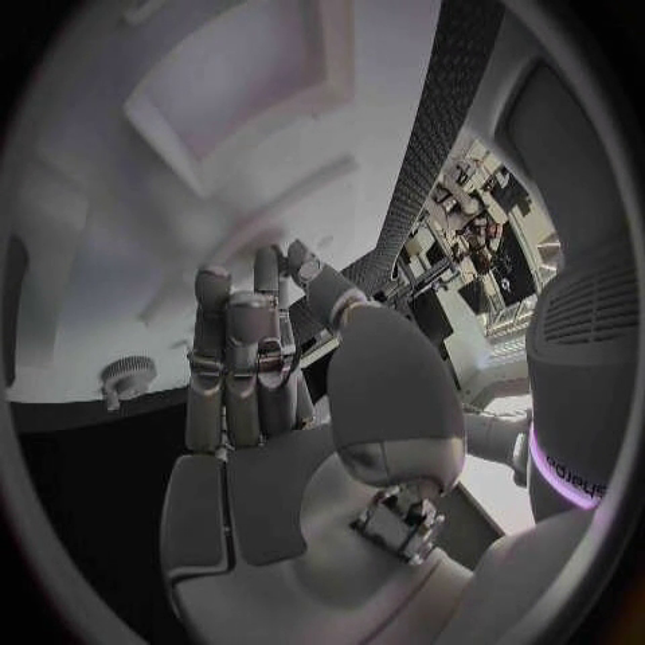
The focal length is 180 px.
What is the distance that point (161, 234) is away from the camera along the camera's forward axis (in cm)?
6.7

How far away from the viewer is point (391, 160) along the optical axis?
11.3 centimetres

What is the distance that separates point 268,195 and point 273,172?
1.2cm

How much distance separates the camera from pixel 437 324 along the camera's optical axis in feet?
3.590

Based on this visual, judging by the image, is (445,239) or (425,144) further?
(445,239)

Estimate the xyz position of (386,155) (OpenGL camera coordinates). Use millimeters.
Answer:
(50, 98, -106)

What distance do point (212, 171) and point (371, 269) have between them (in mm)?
332

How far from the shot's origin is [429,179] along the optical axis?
0.549ft

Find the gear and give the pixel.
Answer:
(128, 375)

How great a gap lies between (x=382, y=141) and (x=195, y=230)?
0.405ft

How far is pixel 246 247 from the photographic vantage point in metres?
0.112

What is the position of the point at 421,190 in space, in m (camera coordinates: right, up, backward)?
(0.129, 0.131, -0.180)

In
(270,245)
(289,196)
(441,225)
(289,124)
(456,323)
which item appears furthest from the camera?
(456,323)

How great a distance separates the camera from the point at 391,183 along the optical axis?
13.9cm

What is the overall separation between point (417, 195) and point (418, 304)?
112.3 centimetres

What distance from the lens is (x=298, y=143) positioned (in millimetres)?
72

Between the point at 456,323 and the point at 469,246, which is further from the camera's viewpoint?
the point at 456,323

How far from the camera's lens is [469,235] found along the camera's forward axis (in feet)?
6.318
